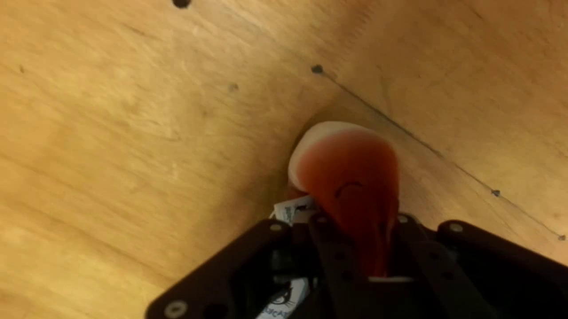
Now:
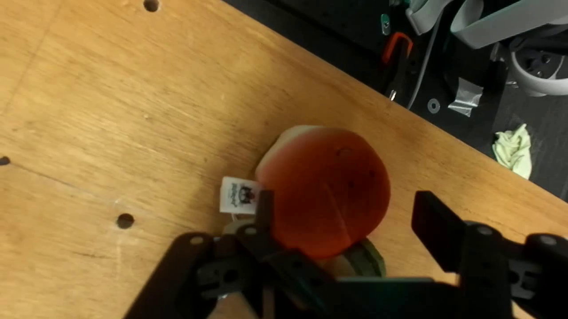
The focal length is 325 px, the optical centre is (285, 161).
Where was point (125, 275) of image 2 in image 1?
[177, 68]
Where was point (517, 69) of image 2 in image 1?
out of view
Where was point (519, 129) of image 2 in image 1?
out of view
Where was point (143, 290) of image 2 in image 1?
on the gripper
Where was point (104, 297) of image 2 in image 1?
[152, 88]
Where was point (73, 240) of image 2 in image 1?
[123, 11]
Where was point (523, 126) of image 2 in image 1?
out of view
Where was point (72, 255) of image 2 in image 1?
[121, 30]
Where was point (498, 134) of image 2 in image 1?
out of view
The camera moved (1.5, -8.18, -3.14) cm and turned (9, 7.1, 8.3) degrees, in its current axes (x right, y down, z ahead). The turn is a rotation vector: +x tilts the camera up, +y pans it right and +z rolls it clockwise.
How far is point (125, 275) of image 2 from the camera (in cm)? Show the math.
Same point in image 1: (177, 68)
Lens distortion: small
With the camera's turn undone = (177, 68) rotated by (-9, -7.1, -8.3) degrees = (125, 137)
Disparity in y = 137 - 275 = -138 px
Pixels from centre = 137 - 161 = -24 px
Depth = (focal length * move down - pixels from centre * move ahead) / disparity = (325 * (-8.18) - (-24) * (-3.14)) / (-138) = (-2658.5 - 75.36) / (-138) = -2733.86 / (-138) = 19.8 cm
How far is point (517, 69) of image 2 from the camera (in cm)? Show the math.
Same point in image 1: out of view, so can't triangulate
Depth ≈ 36.3 cm
